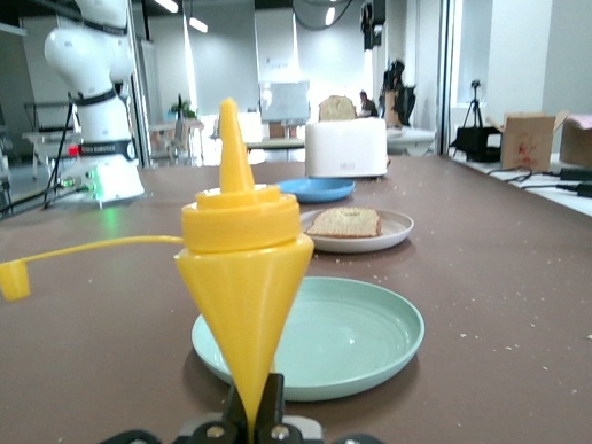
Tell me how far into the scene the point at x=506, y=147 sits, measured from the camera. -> About 1.328 metres.
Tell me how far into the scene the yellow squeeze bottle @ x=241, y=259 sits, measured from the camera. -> About 0.129 metres.
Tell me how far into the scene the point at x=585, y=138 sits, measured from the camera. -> About 1.321 metres.
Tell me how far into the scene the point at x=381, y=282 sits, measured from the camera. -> About 0.528 metres.
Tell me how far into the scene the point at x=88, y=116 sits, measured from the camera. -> About 1.046 metres.
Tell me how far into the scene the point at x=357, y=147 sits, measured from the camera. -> About 1.216 metres.
